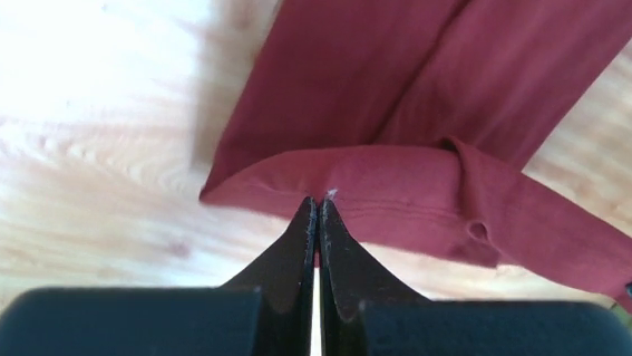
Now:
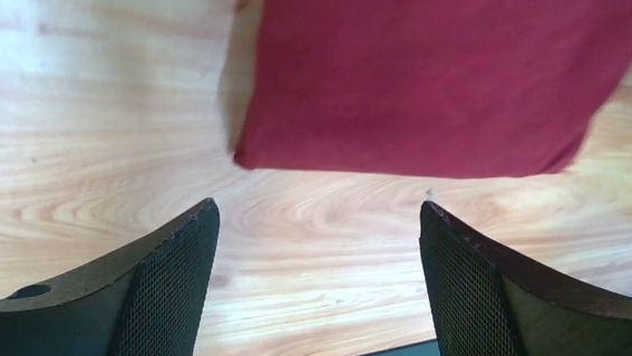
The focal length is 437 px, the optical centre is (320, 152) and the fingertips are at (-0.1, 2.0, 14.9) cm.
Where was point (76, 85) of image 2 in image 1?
[120, 56]
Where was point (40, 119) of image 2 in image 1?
[85, 74]
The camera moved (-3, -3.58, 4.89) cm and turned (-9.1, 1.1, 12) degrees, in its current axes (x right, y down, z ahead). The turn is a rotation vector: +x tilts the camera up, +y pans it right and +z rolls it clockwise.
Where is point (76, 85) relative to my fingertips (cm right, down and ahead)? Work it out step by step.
Match in image 1: (120, 56)
Lens distortion: small
With the camera's turn undone = (120, 56) rotated by (9.1, -1.1, -12) degrees = (77, 27)
Shift in y = 27 - 85 = -58 px
Pixels from centre = 27 - 152 = -125 px
Depth = (focal length · move down - pixels from centre · move ahead) / shift = (437 · (-3.58) - (-125) · 4.89) / (-58) = (-1564.46 - (-611.25)) / (-58) = -953.21 / (-58) = 16.4 cm
Right of the camera ≈ -9.3 cm
Down from the camera ≈ -2.6 cm
Offset = (right, down, depth) - fingertips = (-9.3, -2.6, 16.4) - (-0.1, 2.0, 14.9) = (-9.2, -4.6, 1.5) cm
Would closing now pinch that exact spot? no
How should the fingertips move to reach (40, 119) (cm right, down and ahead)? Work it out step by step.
Match in image 1: (85, 74)
Lens distortion: small
With the camera's turn undone = (85, 74) rotated by (9.1, -1.1, -12) degrees = (47, 54)
Shift in y = 54 - 119 = -65 px
Pixels from centre = 54 - 152 = -98 px
Depth = (focal length · move down - pixels from centre · move ahead) / shift = (437 · (-3.58) - (-98) · 4.89) / (-65) = (-1564.46 - (-479.22)) / (-65) = -1085.24 / (-65) = 16.7 cm
Right of the camera ≈ -10.9 cm
Down from the camera ≈ -1.3 cm
Offset = (right, down, depth) - fingertips = (-10.9, -1.3, 16.7) - (-0.1, 2.0, 14.9) = (-10.8, -3.3, 1.8) cm
Would closing now pinch that exact spot? no
